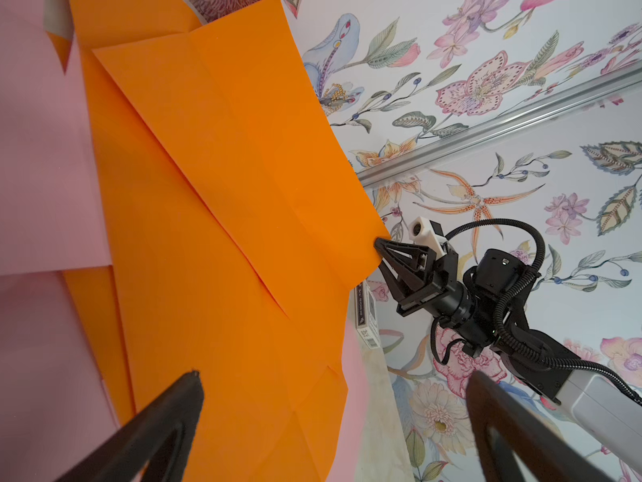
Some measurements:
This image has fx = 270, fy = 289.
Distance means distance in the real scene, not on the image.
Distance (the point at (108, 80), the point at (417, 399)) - 67 cm
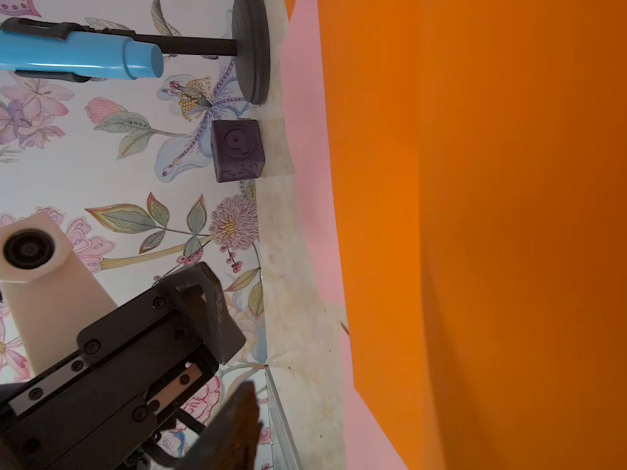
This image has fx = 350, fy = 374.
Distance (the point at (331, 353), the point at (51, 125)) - 44 cm
